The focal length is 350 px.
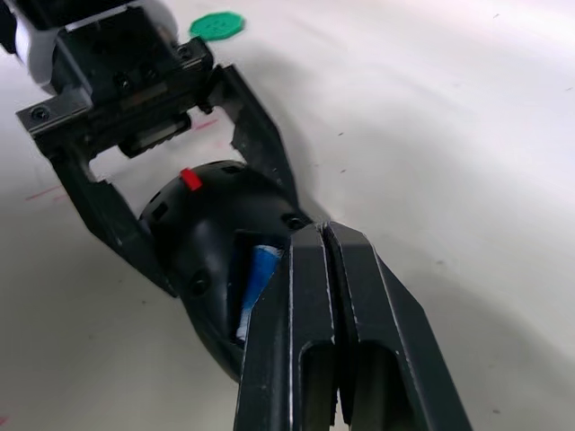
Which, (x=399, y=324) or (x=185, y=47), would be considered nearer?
(x=399, y=324)

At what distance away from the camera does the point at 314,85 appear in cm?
23.1

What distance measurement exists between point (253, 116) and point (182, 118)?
42 mm

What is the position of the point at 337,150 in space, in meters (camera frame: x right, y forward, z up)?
(0.026, 0.190, 0.032)

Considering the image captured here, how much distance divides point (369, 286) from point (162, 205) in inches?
4.31

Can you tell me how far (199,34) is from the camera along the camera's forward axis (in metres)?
0.288

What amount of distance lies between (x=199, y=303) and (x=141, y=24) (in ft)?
0.367

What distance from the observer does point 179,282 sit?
0.424ft

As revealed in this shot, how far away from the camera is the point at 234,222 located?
131mm

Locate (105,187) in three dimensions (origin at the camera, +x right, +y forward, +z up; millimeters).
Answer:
(-70, 134, 9)

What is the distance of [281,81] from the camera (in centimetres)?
23.8

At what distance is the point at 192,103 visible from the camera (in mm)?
173

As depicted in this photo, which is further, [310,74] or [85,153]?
[310,74]

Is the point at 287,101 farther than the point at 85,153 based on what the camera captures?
Yes

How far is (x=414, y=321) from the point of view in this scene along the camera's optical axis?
0.062m

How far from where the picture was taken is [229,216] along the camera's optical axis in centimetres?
13.3

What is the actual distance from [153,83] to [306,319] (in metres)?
0.121

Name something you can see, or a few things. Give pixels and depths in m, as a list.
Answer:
- blue-and-white battery (261, 274): 0.121 m
